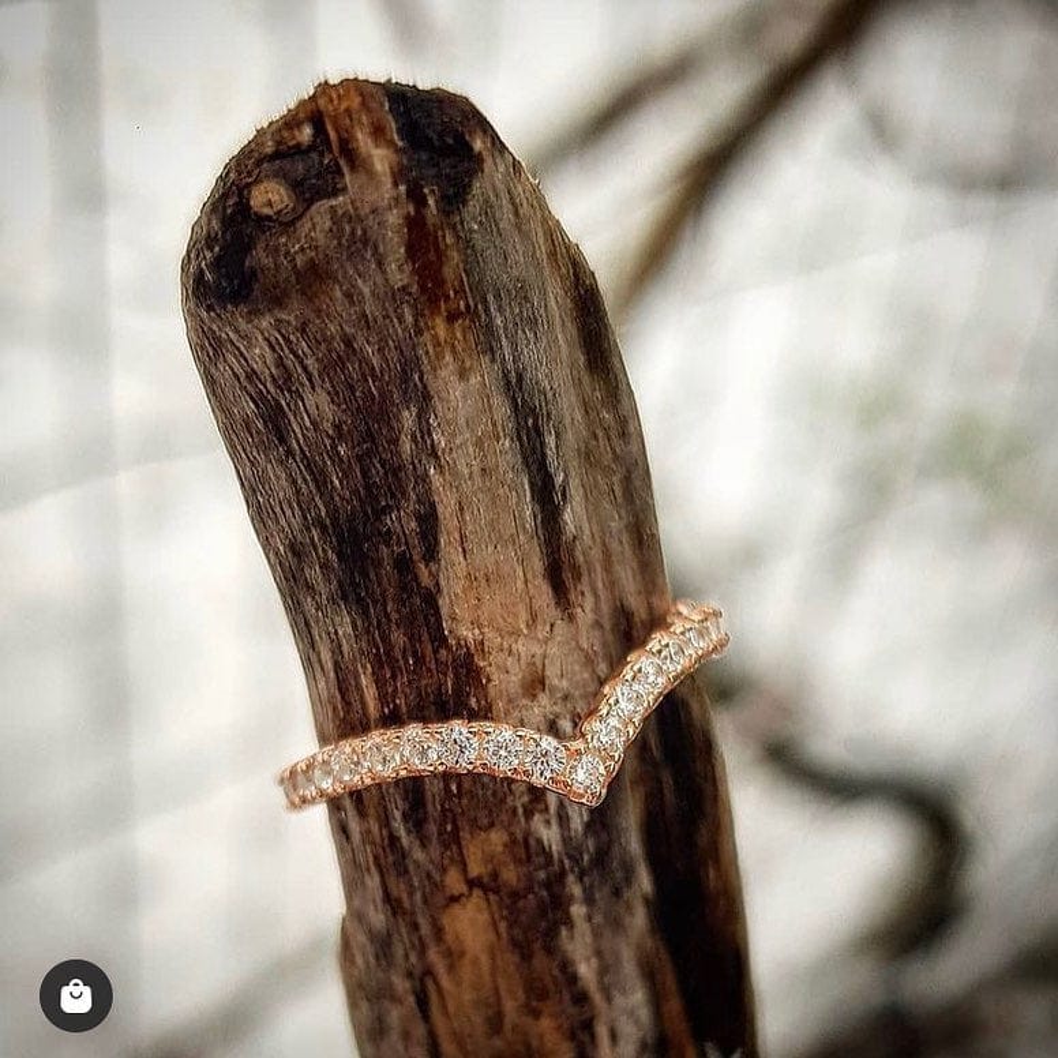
Input: In this picture, how far from the camera is the weathered wood at 462,578? Round it.
Output: Approximately 7 centimeters.
Input: What is the distance between the camera and the ring at 517,743? Round it.
Output: Approximately 7 centimeters.
Input: Please tell me the depth of the surface at 63,252 as seen from the camera. Round it.
Output: Approximately 8 centimeters.
